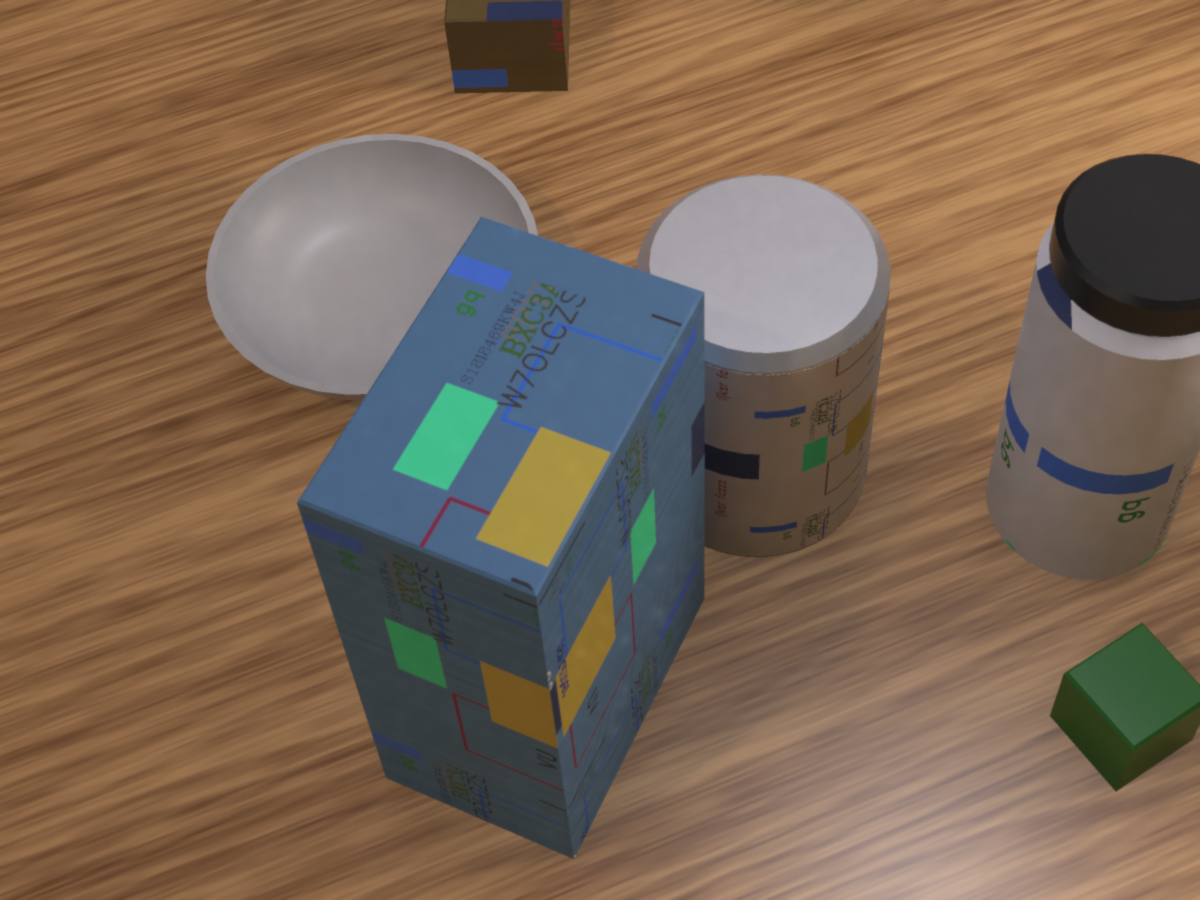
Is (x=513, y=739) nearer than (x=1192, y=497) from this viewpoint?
Yes

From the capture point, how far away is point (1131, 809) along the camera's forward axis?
58.7cm

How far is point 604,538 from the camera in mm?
492

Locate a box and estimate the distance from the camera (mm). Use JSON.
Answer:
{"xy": [520, 529], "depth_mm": 462}

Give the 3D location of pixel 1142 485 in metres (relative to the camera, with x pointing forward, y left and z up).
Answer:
(0.580, -0.160, -0.010)

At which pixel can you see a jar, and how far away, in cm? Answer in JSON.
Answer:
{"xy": [1105, 374], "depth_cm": 53.7}

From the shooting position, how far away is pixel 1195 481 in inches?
25.59

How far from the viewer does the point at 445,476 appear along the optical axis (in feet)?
1.548

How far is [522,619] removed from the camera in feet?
1.530

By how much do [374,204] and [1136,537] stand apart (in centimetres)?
29.8

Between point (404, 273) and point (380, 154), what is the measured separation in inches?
1.81

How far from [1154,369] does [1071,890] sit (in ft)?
0.516

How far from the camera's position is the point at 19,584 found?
64.8 centimetres

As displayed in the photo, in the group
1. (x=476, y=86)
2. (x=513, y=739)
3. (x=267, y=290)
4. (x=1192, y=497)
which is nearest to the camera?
(x=513, y=739)

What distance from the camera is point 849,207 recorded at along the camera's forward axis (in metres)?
0.579

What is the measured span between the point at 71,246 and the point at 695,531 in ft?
0.931

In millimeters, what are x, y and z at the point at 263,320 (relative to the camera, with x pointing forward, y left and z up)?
(692, 119, 46)

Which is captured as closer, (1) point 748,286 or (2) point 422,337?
(2) point 422,337

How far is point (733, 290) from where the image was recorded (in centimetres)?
56.3
